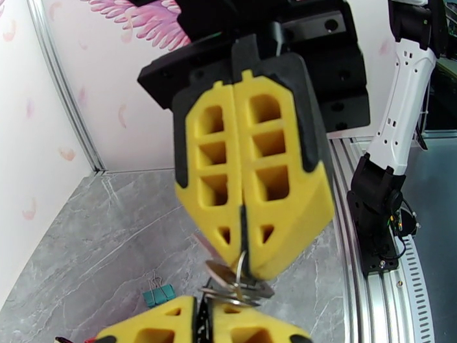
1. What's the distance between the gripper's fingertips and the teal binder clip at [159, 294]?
About 37.4 centimeters straight-line.
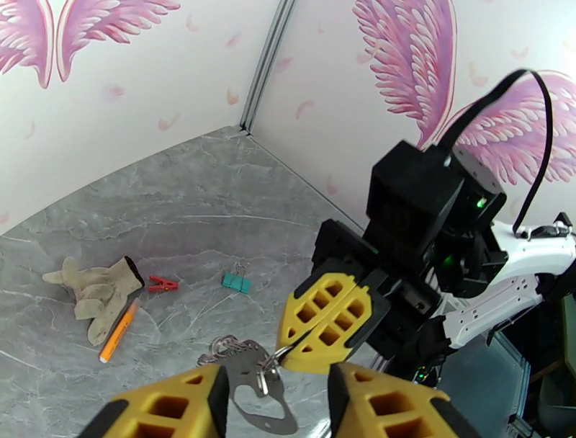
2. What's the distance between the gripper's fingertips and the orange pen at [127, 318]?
About 44.5 centimeters straight-line.
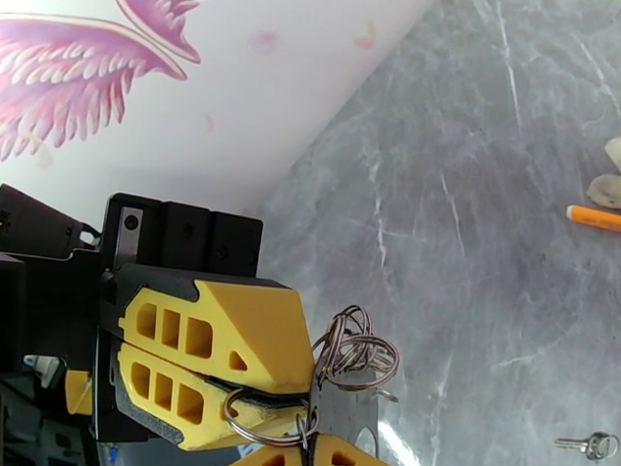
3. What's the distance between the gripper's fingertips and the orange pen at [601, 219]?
About 36.5 centimeters straight-line.
